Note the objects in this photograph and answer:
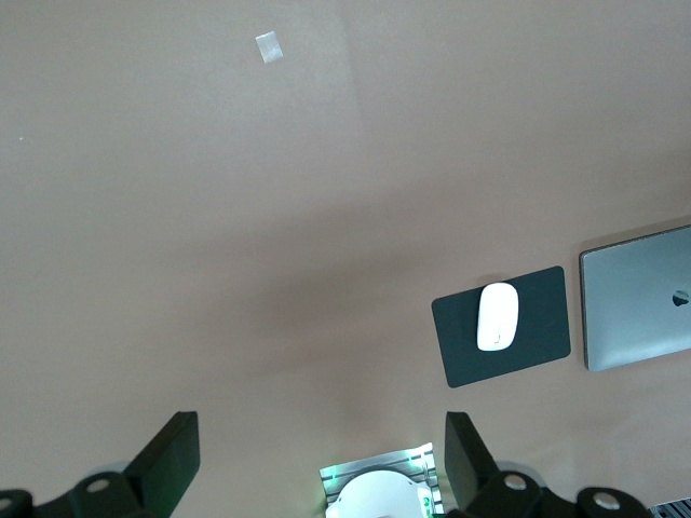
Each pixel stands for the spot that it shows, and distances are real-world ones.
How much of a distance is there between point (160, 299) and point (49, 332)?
168 mm

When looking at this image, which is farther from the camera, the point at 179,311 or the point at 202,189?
the point at 179,311

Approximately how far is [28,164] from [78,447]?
0.438 m

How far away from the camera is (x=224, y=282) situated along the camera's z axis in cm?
58.9

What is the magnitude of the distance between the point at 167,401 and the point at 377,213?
43.2cm

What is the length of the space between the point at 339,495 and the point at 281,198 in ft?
1.700

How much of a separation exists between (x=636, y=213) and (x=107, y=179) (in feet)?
2.407

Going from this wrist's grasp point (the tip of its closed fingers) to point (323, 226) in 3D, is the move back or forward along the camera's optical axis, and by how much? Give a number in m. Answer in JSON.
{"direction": "forward", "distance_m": 0.411}

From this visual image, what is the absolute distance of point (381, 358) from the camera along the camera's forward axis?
64.9 centimetres

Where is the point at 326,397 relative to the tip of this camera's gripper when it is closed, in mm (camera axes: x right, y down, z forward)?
(-25, 151, 499)

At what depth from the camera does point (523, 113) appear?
54.7 cm

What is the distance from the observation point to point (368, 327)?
63.0cm

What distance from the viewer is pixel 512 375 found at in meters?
0.679

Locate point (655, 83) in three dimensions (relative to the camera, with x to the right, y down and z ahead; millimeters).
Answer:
(405, -238, 548)

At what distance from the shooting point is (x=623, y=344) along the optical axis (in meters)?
0.667

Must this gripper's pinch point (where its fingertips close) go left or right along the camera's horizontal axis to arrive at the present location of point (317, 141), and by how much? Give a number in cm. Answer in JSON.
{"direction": "left", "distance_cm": 2.9}

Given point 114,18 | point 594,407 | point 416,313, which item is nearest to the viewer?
point 114,18

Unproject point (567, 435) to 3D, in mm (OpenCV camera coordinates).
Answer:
(385, 302, 730)

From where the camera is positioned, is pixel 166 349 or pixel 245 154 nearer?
pixel 245 154

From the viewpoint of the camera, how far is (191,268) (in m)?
0.578

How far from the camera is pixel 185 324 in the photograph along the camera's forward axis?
60.4 cm

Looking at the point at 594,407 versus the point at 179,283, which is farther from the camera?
the point at 594,407

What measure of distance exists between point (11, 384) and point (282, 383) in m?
0.396

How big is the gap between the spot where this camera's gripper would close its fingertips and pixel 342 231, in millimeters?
429

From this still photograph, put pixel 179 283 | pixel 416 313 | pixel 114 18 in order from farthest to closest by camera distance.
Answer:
pixel 416 313
pixel 179 283
pixel 114 18

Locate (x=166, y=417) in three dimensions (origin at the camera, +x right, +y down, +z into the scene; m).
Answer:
(-0.285, 0.241, 0.652)

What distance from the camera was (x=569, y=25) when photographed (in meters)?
0.517
